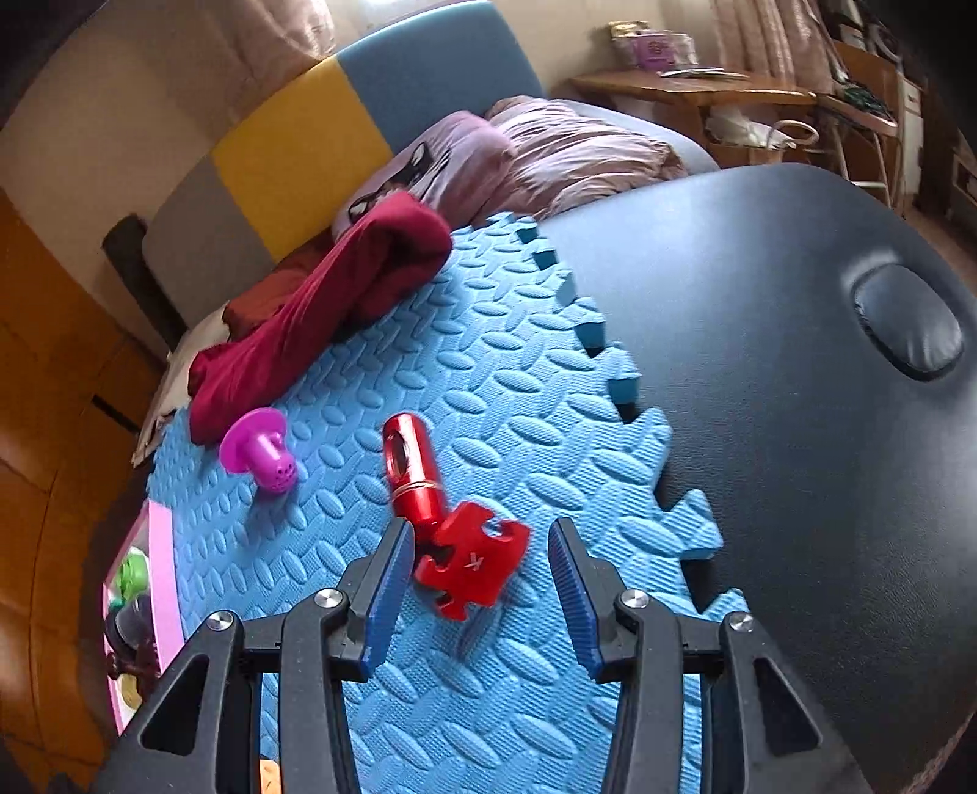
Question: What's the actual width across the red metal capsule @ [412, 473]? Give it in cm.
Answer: 2.4 cm

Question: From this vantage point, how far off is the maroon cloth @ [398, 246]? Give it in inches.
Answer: 9.5 in

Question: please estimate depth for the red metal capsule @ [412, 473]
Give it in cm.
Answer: 16.9 cm

